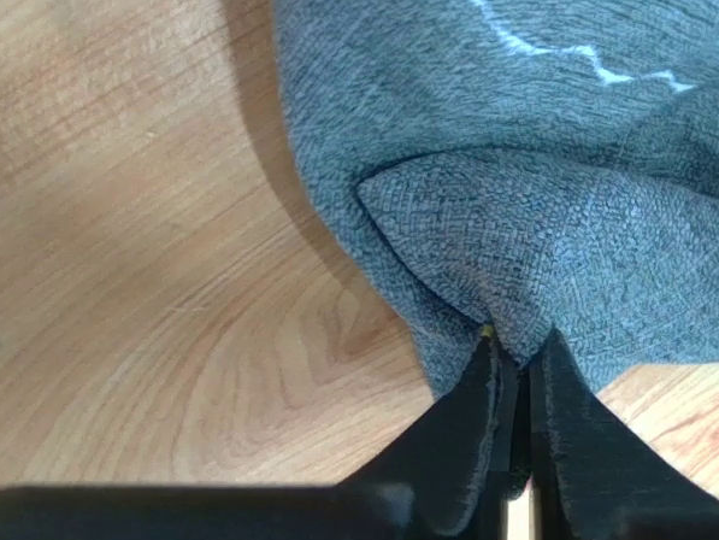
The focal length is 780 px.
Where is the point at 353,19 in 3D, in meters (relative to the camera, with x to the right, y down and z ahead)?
(-0.001, -0.040, 0.127)

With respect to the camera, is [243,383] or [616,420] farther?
[243,383]

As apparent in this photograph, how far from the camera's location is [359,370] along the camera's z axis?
0.512 ft

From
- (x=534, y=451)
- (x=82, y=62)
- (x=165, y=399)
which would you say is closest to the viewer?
(x=534, y=451)

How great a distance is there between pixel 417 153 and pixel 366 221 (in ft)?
0.050

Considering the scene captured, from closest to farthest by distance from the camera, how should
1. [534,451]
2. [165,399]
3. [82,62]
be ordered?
[534,451]
[82,62]
[165,399]

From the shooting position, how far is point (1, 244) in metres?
0.126

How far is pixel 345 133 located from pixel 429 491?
0.246 feet

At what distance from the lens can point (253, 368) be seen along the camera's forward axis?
14.7 centimetres

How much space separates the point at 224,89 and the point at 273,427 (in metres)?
0.063

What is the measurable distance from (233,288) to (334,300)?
0.061 feet

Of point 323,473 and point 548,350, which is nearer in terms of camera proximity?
point 548,350

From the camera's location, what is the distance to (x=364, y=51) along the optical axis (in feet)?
0.426

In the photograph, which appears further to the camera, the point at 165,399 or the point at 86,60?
the point at 165,399

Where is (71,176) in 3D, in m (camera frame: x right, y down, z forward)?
(-0.041, -0.014, 0.126)

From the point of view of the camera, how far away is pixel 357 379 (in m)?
0.157

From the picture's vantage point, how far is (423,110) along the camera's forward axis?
138 millimetres

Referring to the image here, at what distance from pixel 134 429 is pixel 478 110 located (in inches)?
3.19

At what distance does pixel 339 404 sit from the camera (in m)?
0.157

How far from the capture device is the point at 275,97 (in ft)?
0.433

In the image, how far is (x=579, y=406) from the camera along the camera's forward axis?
3.86 inches

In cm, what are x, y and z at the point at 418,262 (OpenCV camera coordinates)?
(1.1, -0.1, 14.0)
